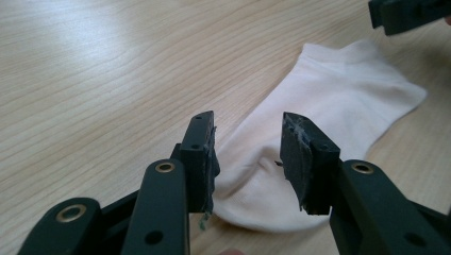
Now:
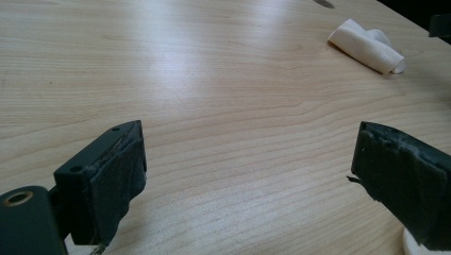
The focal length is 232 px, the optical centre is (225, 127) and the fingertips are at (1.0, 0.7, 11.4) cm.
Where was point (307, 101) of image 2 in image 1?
[134, 46]
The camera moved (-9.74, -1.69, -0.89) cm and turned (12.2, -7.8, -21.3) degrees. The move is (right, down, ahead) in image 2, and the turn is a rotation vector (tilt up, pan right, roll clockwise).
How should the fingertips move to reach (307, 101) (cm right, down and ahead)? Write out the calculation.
Same point in image 1: (134, 46)
Lens distortion: small
Corrected for the turn = (134, 46) rotated by (-12.2, 7.8, 21.3) degrees = (196, 80)
Disparity in x = 196 - 307 = -111 px
Pixels from centre = 196 - 225 = -29 px
Depth = (focal length · move right - pixels from centre · move ahead) / disparity = (232 · (-9.74) - (-29) · (-0.89)) / (-111) = (-2259.68 - 25.81) / (-111) = -2285.49 / (-111) = 20.6 cm
Right of the camera = (x - centre x) · depth / focal length = (307 - 225) · 20.6 / 232 = 7.3 cm
Down from the camera = (y - centre y) · depth / focal length = (101 - 127) · 20.6 / 232 = -2.3 cm
Offset = (right, down, depth) - fingertips = (7.3, -2.3, 20.6) - (1.0, 0.7, 11.4) = (6.3, -3.0, 9.2) cm
Between the fingers? no
